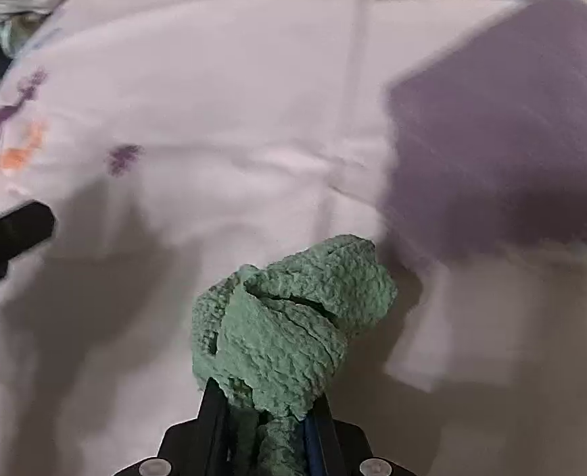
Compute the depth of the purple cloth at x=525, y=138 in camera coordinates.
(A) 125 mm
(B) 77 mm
A
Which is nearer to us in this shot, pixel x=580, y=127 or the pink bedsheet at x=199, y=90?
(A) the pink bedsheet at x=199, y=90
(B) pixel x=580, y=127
B
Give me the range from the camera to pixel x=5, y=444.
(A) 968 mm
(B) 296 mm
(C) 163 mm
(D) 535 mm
C
